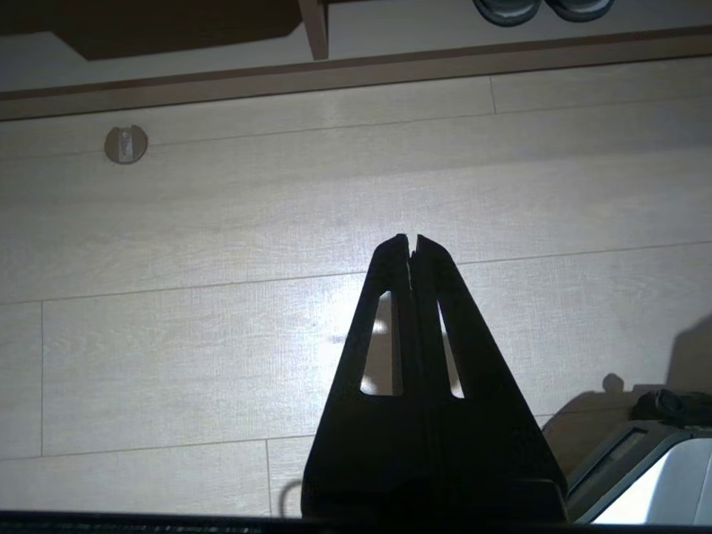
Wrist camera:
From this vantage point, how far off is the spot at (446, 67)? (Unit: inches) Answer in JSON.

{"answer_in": 24.2}

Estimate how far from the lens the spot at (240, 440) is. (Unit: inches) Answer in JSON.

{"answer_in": 23.5}

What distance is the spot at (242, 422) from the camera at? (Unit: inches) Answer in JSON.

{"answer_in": 23.6}

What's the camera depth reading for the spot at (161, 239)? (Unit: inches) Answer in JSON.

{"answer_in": 25.1}

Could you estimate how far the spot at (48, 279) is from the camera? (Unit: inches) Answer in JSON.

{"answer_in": 25.2}

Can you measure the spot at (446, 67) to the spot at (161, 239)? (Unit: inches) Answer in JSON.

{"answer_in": 16.9}

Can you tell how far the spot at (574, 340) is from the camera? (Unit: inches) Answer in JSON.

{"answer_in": 23.4}

